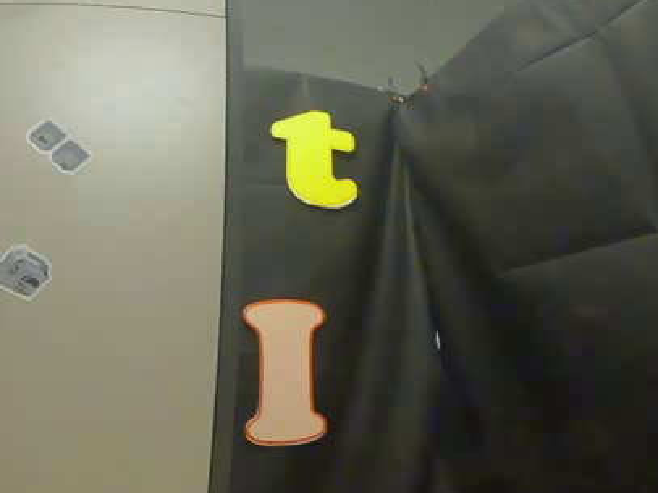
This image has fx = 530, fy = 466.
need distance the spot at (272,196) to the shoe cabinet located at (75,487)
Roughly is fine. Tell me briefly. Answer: Roughly 97 cm.
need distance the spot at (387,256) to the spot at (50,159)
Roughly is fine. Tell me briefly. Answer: Roughly 89 cm.
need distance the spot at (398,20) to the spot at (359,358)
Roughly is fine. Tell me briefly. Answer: Roughly 115 cm.
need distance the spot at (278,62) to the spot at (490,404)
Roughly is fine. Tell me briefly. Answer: Roughly 112 cm.
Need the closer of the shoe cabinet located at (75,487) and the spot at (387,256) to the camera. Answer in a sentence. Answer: The shoe cabinet located at (75,487) is in front.
